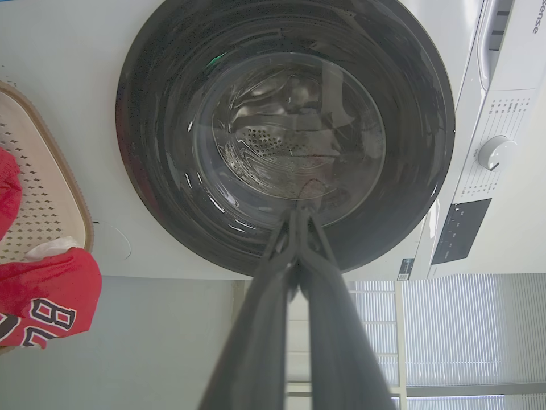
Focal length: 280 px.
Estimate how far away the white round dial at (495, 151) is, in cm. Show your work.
Physical size ≈ 5.8 cm
Endpoints: (486, 168), (504, 135)
Apparent size = √((504 − 486)² + (168 − 135)²) = 38 px
Distance from the camera = focal length × physical size / apparent size = 280 × 5.8 / 38 = 42.7 cm
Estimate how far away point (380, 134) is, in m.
0.441
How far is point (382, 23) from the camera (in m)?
0.326
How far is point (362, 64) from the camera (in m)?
0.367
